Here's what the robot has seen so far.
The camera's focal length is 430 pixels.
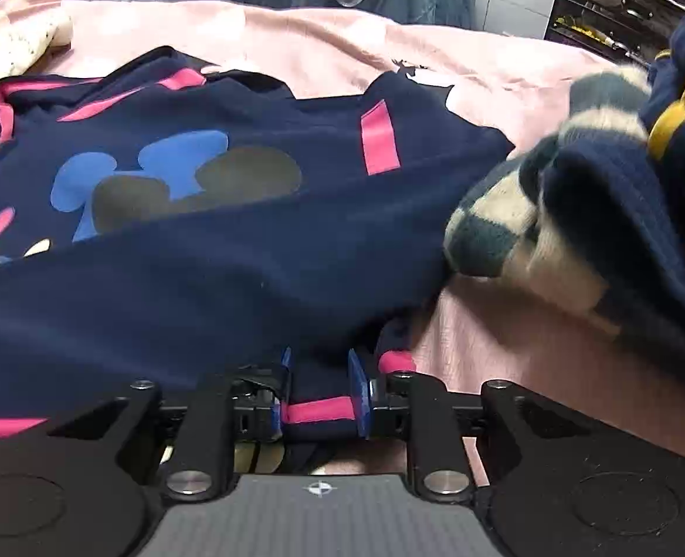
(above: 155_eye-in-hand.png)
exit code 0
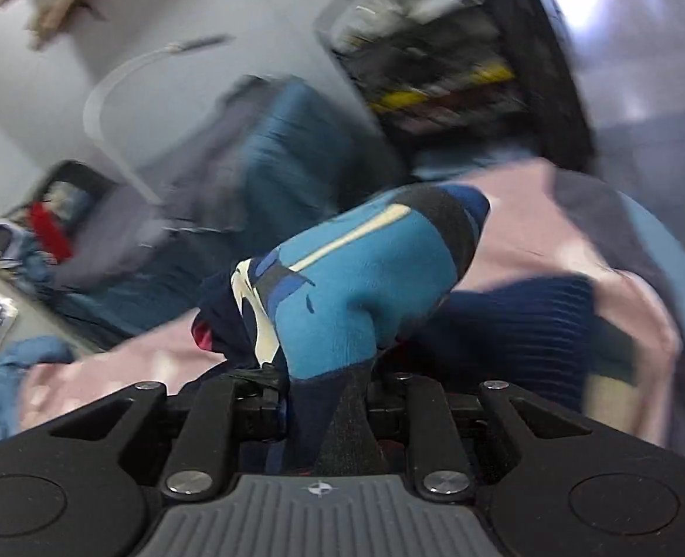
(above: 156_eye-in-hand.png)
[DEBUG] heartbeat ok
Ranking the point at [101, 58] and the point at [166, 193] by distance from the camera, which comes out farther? The point at [101, 58].
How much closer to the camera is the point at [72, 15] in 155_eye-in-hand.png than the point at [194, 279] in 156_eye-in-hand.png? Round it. 0.67 metres.
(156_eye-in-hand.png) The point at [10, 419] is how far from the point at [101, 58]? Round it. 1.50 metres.
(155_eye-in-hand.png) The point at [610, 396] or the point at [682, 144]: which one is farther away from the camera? The point at [610, 396].
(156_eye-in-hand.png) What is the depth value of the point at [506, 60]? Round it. 0.70 metres.
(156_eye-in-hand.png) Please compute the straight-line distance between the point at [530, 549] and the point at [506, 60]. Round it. 0.83 metres.
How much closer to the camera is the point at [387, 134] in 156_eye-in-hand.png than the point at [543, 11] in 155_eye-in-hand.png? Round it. 0.17 metres.
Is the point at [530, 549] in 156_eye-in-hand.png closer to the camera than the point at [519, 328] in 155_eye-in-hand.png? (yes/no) Yes.
